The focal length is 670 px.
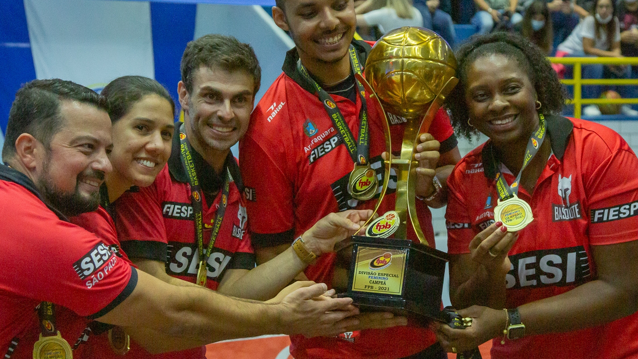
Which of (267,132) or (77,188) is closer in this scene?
(77,188)

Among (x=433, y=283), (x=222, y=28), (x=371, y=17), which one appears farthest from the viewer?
(x=222, y=28)

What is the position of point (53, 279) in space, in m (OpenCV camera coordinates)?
(-0.82, 0.31, 2.02)

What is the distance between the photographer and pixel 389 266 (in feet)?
7.67

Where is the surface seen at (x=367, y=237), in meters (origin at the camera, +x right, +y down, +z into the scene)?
(0.17, 0.21, 2.37)

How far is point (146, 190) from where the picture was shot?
101 inches

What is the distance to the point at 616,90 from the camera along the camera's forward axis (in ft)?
33.9

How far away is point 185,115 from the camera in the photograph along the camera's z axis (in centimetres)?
277

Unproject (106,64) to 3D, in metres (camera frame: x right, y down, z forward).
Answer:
(-2.69, -1.46, 8.30)

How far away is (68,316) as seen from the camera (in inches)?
90.1

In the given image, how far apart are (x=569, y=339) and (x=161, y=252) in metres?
1.57

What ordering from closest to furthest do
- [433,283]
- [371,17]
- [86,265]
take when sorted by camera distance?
[86,265]
[433,283]
[371,17]

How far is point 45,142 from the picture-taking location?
7.21 ft

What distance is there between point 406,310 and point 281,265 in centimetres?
53

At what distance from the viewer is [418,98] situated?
8.22ft

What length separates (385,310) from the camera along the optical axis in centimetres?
238

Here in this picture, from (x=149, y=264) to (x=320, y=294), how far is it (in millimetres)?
649

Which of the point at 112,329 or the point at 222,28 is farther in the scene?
the point at 222,28

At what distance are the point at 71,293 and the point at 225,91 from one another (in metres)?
0.96

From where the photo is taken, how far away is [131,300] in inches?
84.9

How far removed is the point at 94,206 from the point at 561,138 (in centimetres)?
171

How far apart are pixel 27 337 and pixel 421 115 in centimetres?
164

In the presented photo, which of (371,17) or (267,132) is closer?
(267,132)
